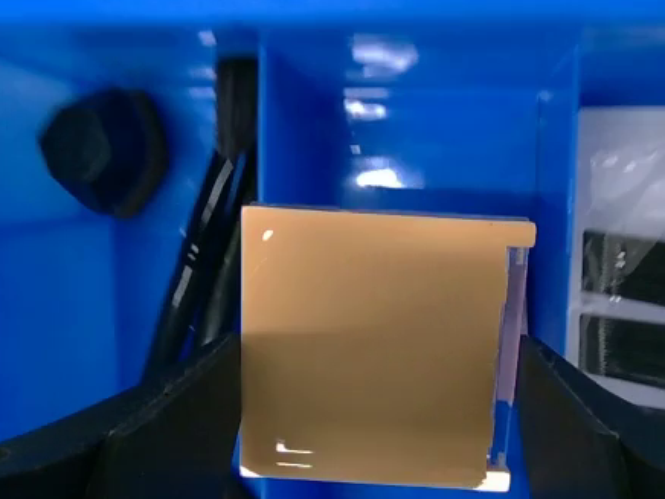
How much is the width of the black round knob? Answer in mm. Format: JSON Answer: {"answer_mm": 41}
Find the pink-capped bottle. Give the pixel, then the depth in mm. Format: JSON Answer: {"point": null, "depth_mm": null}
